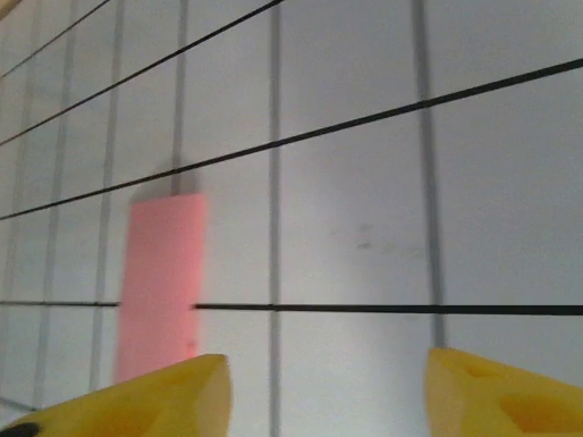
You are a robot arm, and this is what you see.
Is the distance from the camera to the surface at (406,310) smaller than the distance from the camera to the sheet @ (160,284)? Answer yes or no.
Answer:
yes
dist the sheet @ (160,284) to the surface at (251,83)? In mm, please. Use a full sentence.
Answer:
The 3D distance between the sheet @ (160,284) and the surface at (251,83) comes to 161 millimeters.
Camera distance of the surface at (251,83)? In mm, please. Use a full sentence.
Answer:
The camera is separated from the surface at (251,83) by 302 millimeters.
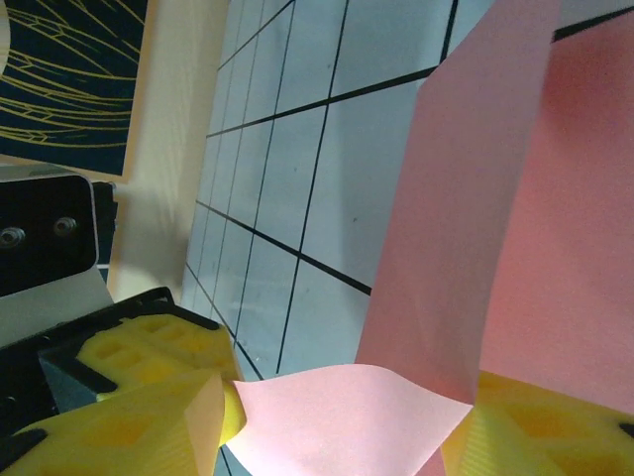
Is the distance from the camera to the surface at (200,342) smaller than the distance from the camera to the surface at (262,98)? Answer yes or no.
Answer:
yes
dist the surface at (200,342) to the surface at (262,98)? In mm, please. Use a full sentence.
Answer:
The 3D distance between the surface at (200,342) and the surface at (262,98) comes to 291 millimeters.
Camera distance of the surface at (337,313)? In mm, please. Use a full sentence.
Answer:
The camera is separated from the surface at (337,313) by 208 millimeters.
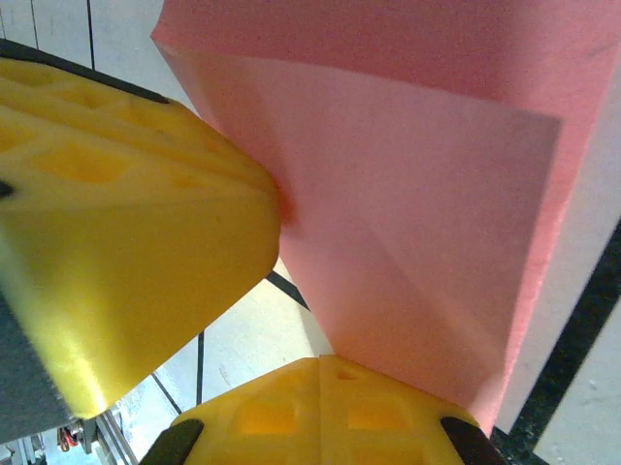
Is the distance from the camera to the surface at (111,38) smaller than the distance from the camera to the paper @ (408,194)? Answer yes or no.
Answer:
no
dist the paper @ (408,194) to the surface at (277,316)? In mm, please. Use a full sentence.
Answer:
The 3D distance between the paper @ (408,194) and the surface at (277,316) comes to 56 millimeters.
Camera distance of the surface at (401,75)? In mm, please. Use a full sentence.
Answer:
The camera is separated from the surface at (401,75) by 63 millimeters.
